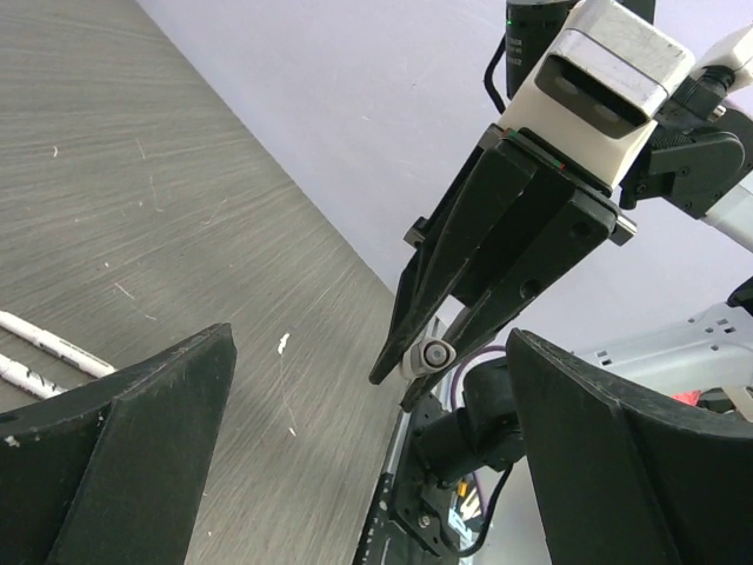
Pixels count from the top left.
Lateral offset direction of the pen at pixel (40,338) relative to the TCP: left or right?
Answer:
Left
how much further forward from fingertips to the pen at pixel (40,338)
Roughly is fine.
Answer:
Roughly 6 centimetres
